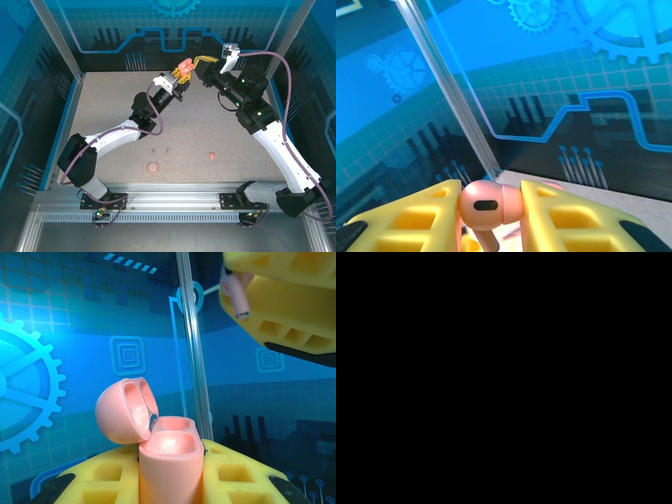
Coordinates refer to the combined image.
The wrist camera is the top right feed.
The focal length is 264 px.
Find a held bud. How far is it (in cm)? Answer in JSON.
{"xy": [486, 204], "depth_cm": 8.3}
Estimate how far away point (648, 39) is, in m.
0.458
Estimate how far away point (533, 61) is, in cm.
64.6
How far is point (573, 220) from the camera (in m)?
0.072
